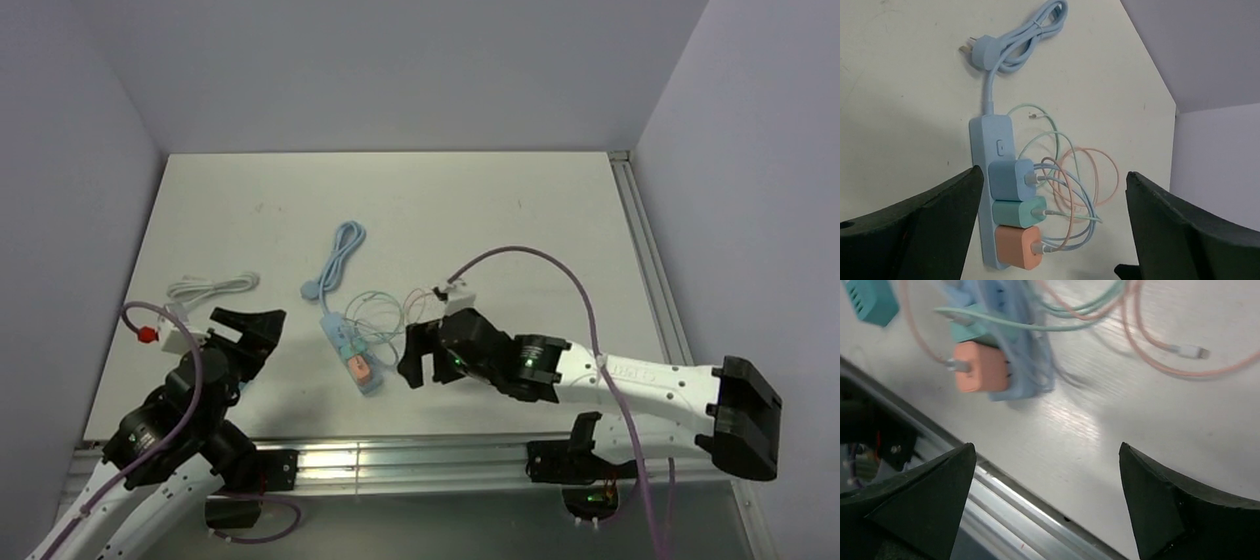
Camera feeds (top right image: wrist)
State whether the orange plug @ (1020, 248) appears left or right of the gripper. left
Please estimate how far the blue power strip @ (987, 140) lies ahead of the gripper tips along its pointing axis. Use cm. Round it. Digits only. 12
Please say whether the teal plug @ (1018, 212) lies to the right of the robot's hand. no
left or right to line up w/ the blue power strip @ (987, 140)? left
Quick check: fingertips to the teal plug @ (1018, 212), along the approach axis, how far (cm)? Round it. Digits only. 5
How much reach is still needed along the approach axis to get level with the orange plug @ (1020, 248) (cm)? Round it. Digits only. 2
